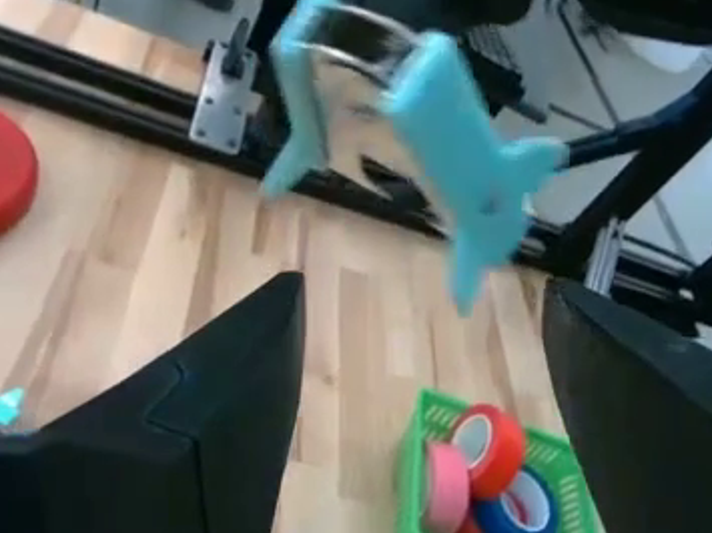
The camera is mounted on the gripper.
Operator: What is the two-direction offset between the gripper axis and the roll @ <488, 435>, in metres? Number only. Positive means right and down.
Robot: (0.077, 0.272)
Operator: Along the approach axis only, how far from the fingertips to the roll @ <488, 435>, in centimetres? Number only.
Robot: 28.7
